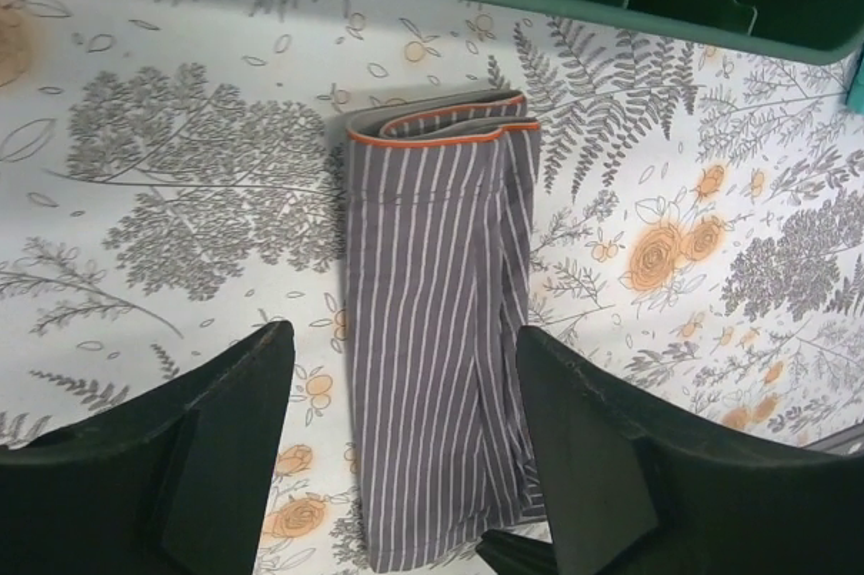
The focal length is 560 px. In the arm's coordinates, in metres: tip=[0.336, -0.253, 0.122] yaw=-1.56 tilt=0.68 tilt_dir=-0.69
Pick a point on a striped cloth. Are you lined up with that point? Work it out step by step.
Striped cloth: at (440, 169)
Where the gripper would land if lowered vertically: (294, 232)
Gap right in the picture: about 0.046 m
Gap up in the picture: about 0.030 m
Picture right, in the arm's axes = (cos(yaw), sin(yaw)) = (cos(-1.56), sin(-1.56)) = (0.011, -1.000)
Picture up, in the arm's axes = (-sin(yaw), cos(yaw)) = (1.000, 0.011)
Move = gap right * picture right + gap up * picture up = 0.046 * (0.011, -1.000) + 0.030 * (1.000, 0.011) = (0.031, -0.046) m
New position = tip + move = (0.336, -0.253) + (0.031, -0.046) = (0.367, -0.299) m
Length of the move = sqrt(0.031^2 + (-0.046)^2) = 0.055 m
Lined up (within 0.02 m)? 0.055 >= 0.02, so no
